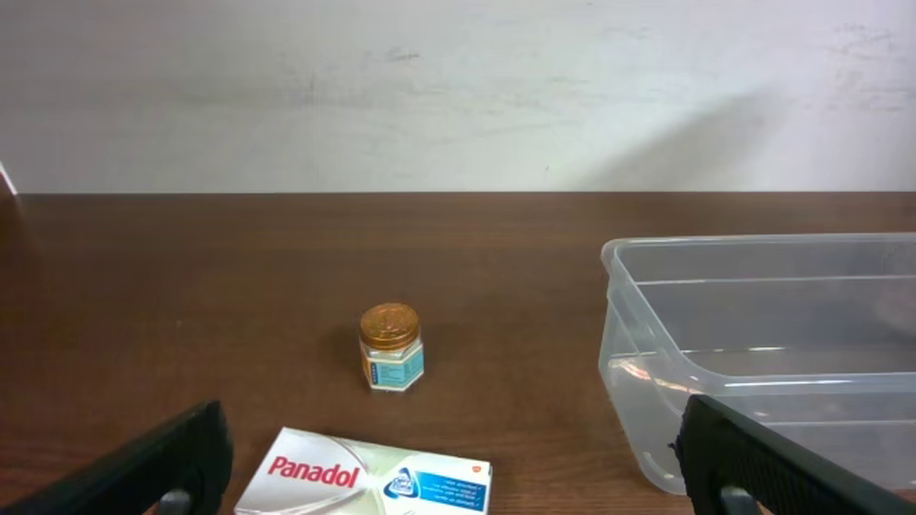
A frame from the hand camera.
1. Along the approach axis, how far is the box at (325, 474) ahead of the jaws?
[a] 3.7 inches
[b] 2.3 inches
a
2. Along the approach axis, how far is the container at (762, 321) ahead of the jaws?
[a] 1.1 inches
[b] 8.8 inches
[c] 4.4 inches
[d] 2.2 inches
b
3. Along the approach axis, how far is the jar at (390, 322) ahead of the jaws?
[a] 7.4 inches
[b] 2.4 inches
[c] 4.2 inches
a
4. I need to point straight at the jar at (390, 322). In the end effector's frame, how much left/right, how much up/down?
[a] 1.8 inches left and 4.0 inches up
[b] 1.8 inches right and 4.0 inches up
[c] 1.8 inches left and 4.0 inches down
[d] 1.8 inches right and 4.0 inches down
c
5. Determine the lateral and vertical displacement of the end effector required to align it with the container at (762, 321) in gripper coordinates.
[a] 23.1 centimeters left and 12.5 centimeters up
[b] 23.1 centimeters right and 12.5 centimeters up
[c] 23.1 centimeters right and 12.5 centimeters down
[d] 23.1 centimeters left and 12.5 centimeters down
c
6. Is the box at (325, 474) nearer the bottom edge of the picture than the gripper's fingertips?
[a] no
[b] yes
b
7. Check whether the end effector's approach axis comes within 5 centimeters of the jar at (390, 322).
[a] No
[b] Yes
a
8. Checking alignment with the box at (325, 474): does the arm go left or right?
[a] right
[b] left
b
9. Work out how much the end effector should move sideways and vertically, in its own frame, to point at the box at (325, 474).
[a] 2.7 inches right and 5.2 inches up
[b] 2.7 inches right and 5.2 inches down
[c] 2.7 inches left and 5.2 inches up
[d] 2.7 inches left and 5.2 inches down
d
